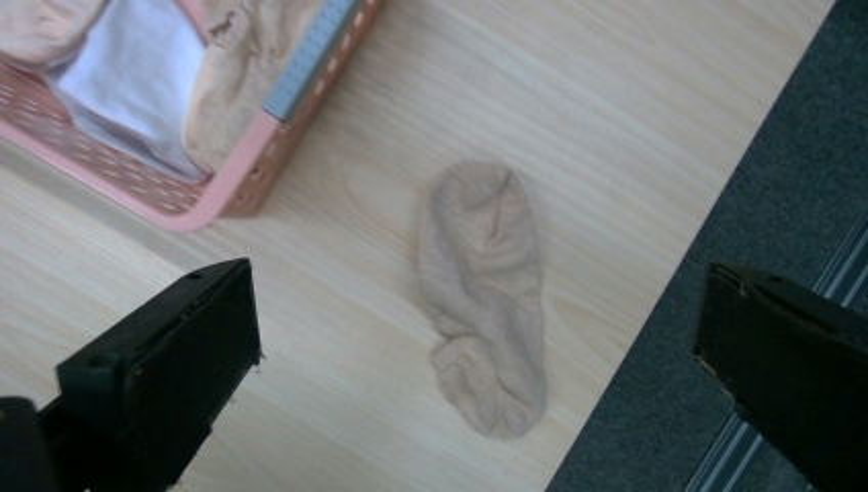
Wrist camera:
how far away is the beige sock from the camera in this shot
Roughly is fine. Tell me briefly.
From the lens, the beige sock is about 11 in away.
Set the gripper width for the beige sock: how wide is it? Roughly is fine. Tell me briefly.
The breadth of the beige sock is about 3 in.
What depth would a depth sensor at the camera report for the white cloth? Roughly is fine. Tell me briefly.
The white cloth is at a depth of 10 in.
